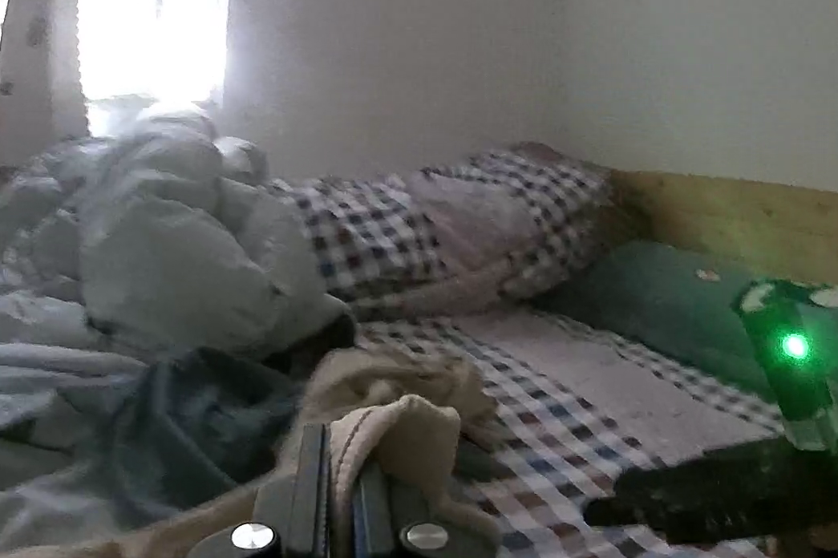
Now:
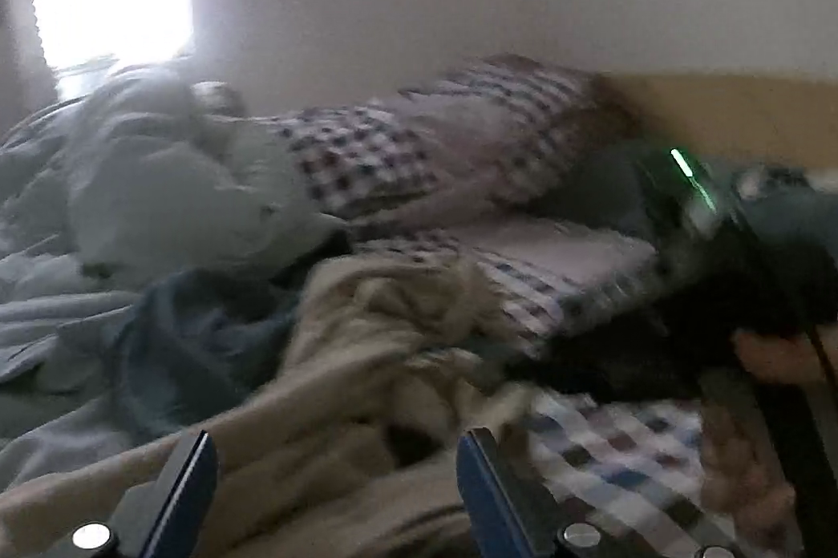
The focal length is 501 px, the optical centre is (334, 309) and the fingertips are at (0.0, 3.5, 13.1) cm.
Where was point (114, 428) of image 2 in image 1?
[102, 495]
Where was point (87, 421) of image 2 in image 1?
[76, 484]
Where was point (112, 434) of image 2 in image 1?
[100, 501]
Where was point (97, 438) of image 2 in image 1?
[84, 504]
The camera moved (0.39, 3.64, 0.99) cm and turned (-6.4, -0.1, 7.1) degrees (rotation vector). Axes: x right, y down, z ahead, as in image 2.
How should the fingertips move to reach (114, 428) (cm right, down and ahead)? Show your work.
Same point in image 1: (102, 495)
Lens distortion: too large to triangulate
Depth ≈ 30.5 cm
Right of the camera ≈ -14.7 cm
Down from the camera ≈ 7.9 cm
Offset = (right, down, depth) − fingertips = (-14.7, 7.9, 30.5) − (0.0, 3.5, 13.1) = (-14.7, 4.4, 17.4) cm
Between the fingers? no
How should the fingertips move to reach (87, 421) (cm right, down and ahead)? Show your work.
Same point in image 1: (76, 484)
Lens distortion: too large to triangulate
Depth ≈ 30.4 cm
Right of the camera ≈ -16.8 cm
Down from the camera ≈ 7.6 cm
Offset = (right, down, depth) − fingertips = (-16.8, 7.6, 30.4) − (0.0, 3.5, 13.1) = (-16.8, 4.1, 17.3) cm
Between the fingers? no
